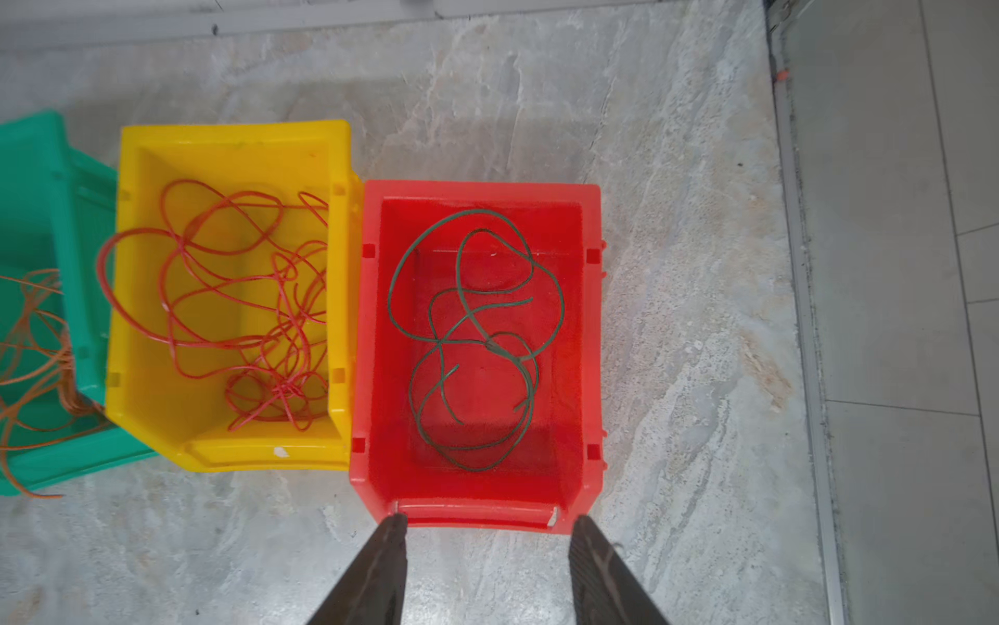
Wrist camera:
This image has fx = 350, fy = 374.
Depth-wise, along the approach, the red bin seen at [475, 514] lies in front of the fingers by 7.8 centimetres.
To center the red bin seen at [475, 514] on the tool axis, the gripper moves 0.6 centimetres to the left and 9.6 centimetres down.
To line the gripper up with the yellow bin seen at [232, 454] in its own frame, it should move 15.5 centimetres to the left and 7.0 centimetres down.
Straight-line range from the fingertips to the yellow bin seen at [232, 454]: 19.5 centimetres.
